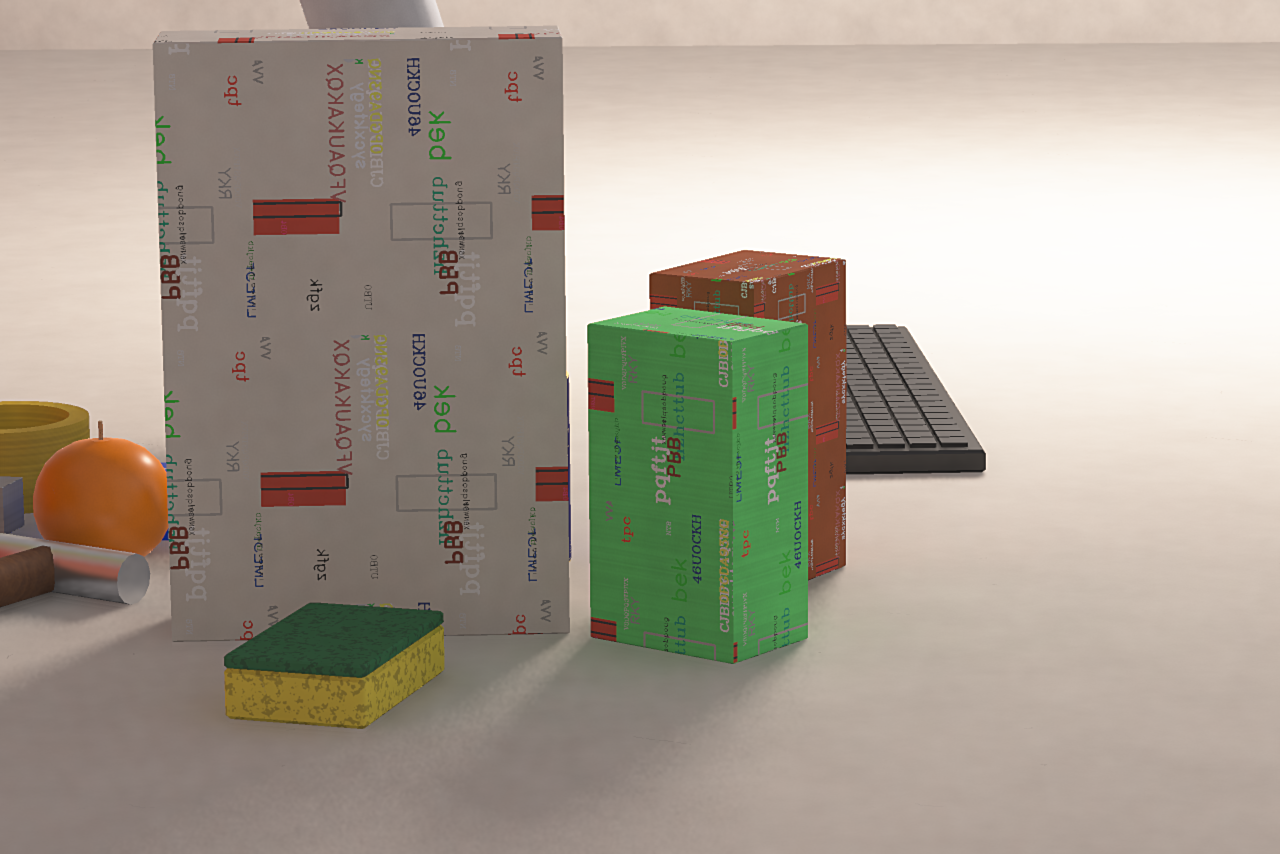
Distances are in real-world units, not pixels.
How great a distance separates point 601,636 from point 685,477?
0.340 feet

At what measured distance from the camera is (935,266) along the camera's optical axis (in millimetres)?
3158

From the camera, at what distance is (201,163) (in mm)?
1960

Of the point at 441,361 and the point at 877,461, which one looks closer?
the point at 441,361

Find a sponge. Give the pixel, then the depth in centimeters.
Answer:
(334, 665), 184.2 centimeters

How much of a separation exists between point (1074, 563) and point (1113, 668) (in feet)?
0.726

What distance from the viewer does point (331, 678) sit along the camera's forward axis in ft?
6.050

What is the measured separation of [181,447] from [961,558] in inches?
17.63

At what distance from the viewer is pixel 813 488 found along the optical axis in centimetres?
211.8

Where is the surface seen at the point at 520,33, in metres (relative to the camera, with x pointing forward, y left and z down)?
(1.975, 0.059, -0.195)

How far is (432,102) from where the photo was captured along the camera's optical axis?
6.432 ft

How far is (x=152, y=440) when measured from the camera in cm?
250.7

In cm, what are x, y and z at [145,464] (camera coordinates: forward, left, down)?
(215.0, 26.6, 2.0)

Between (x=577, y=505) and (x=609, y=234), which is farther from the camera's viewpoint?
(x=609, y=234)

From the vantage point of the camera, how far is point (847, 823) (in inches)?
66.70

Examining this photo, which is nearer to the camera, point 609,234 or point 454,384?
point 454,384

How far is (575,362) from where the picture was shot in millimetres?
2760

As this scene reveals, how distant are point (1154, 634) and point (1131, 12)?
2.886m
